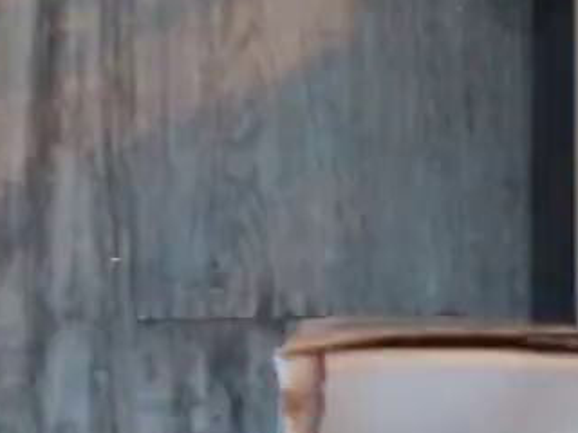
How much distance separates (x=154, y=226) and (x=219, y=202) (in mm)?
28

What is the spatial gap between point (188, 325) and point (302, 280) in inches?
1.92

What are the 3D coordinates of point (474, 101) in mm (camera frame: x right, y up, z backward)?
(75, 47, -442)

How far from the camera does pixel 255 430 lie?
430 millimetres

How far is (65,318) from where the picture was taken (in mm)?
435

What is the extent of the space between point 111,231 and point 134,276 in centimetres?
2.1

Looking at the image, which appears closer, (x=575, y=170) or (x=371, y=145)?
(x=575, y=170)

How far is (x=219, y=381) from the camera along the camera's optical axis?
0.432 meters

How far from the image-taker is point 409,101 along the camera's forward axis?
442 mm

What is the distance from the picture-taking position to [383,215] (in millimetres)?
438

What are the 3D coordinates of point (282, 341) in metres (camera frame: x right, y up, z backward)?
(-0.003, -0.050, -0.433)

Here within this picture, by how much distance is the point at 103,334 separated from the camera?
1.424 ft

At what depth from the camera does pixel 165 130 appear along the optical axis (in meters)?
0.441

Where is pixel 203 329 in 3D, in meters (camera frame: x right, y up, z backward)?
(-0.034, -0.045, -0.434)

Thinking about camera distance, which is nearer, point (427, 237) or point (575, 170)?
point (575, 170)

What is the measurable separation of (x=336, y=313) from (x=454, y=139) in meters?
0.085

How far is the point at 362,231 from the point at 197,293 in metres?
0.070

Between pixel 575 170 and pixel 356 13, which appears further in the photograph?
pixel 356 13

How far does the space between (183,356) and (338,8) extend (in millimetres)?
155

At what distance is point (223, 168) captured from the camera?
1.441ft

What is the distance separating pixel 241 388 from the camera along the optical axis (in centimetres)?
43.2
